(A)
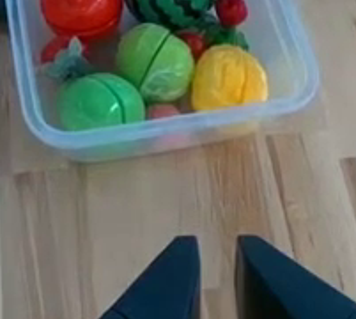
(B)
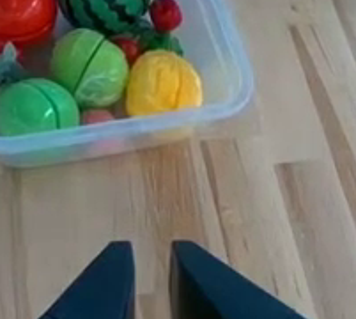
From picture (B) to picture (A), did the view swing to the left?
yes
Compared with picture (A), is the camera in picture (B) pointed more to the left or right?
right
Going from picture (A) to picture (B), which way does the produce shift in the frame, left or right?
left
